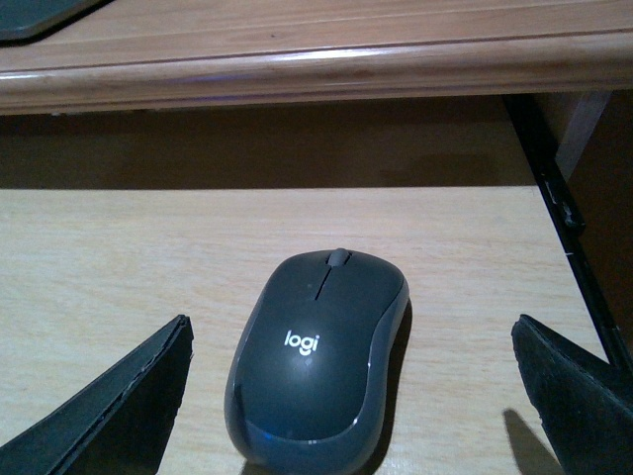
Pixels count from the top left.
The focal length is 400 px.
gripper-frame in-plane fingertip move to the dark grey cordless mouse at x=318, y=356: 0.3 in left, 0.9 in down
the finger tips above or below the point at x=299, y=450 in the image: above
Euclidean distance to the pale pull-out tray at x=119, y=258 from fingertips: 6.6 in
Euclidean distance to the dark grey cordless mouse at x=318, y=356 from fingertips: 1.1 in
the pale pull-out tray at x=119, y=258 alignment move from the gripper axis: 4.7 in left, 1.9 in down
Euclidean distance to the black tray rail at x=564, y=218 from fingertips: 5.9 in
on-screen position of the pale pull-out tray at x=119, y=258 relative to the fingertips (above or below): above
